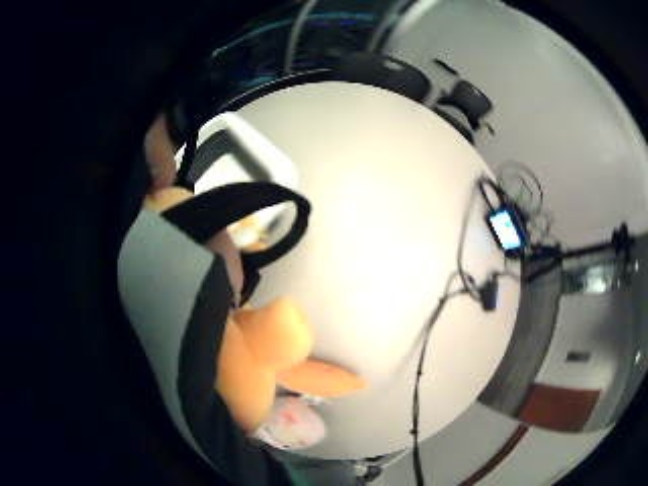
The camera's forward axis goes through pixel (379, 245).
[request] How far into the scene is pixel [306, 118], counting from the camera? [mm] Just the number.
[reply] 340
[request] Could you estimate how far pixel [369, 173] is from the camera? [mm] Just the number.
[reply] 351
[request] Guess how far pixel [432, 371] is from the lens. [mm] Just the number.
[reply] 289
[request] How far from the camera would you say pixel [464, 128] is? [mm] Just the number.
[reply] 1235
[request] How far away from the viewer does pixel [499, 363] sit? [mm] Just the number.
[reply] 346
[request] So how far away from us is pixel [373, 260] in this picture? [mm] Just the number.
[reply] 309
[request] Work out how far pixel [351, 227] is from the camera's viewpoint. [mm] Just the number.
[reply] 311
